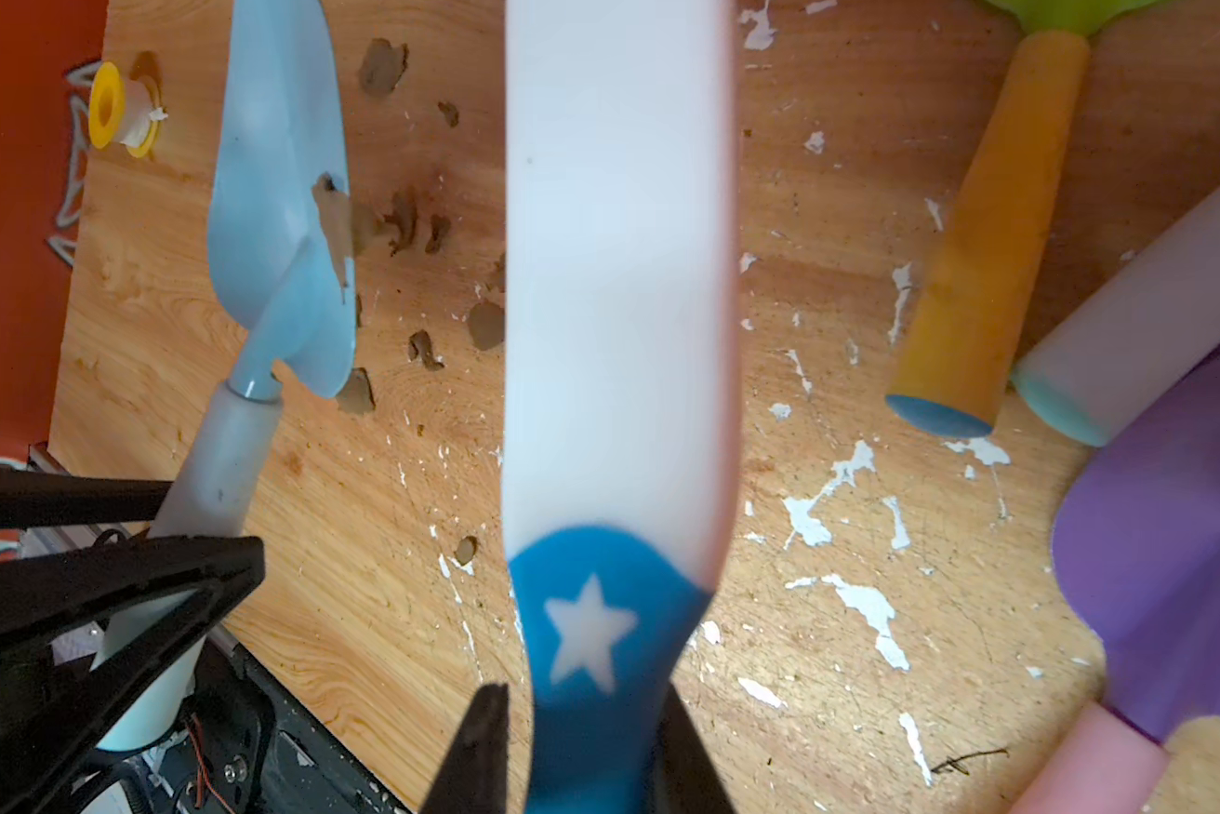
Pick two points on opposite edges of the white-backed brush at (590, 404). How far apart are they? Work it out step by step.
True span ≈ 2.6 cm
Edge pixels: (504, 404), (740, 406)
Apparent span = √((740 − 504)² + (406 − 404)²) = 236 px
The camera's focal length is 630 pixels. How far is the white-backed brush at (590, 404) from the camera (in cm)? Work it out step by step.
Distance from the camera = focal length × true span / apparent span = 630 × 2.6 / 236 = 6.9 cm
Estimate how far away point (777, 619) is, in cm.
21.2
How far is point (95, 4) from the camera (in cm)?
54.2
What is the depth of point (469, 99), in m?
0.295
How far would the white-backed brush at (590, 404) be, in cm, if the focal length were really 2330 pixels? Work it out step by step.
Distance from the camera = focal length × true span / apparent span = 2330 × 2.6 / 236 = 25.7 cm
